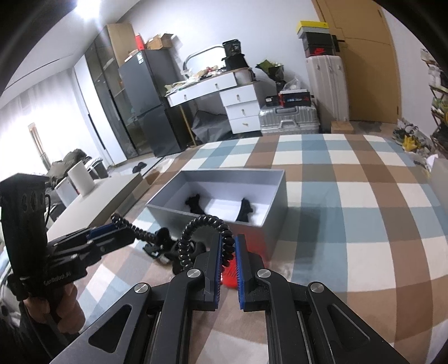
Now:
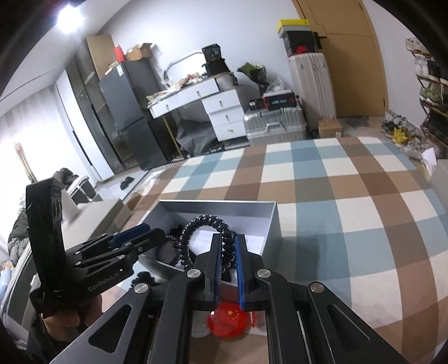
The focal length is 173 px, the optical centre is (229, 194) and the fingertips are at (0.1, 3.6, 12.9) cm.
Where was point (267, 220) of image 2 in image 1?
[275, 187]
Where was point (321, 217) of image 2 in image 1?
[323, 193]
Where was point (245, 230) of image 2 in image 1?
[254, 198]
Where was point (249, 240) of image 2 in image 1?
[256, 209]
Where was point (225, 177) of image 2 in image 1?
[240, 159]
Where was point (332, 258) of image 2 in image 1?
[331, 226]
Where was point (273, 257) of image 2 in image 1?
[279, 222]
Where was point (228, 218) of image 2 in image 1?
[241, 186]
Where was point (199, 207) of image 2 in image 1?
[219, 175]
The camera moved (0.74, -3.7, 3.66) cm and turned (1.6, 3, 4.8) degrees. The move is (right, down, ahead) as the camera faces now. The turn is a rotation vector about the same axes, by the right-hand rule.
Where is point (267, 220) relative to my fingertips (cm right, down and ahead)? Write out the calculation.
Match in image 1: (275, 187)
Lens distortion: small
Corrected for the turn = (275, 187) rotated by (-1.6, -3, -4.8) degrees = (265, 188)
Shift in y = 188 - 220 = -32 px
Pixels from centre = 188 - 194 = -6 px
Depth = (focal length · move down - pixels from centre · move ahead) / shift = (173 · (-3.7) - (-6) · 3.66) / (-32) = (-640.1 - (-21.96)) / (-32) = -618.14 / (-32) = 19.3 cm
Right of the camera ≈ 4.4 cm
Down from the camera ≈ 3.0 cm
Offset = (right, down, depth) - fingertips = (4.4, 3.0, 19.3) - (0.1, 3.6, 12.9) = (4.3, -0.6, 6.4) cm
Between the fingers? no
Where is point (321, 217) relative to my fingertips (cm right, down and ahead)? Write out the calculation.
Match in image 1: (323, 193)
Lens distortion: too large to triangulate
Estimated depth ≈ 21.3 cm
Right of the camera ≈ 12.7 cm
Down from the camera ≈ 3.1 cm
Offset = (right, down, depth) - fingertips = (12.7, 3.1, 21.3) - (0.1, 3.6, 12.9) = (12.6, -0.5, 8.4) cm
Between the fingers? no
